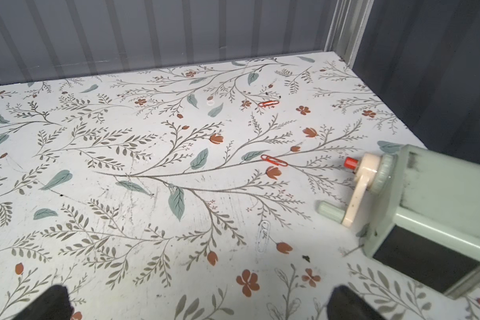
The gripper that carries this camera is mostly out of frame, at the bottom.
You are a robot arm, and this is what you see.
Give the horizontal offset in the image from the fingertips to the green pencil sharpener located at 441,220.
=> 14 cm right, roughly.
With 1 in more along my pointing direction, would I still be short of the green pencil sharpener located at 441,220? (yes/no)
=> yes
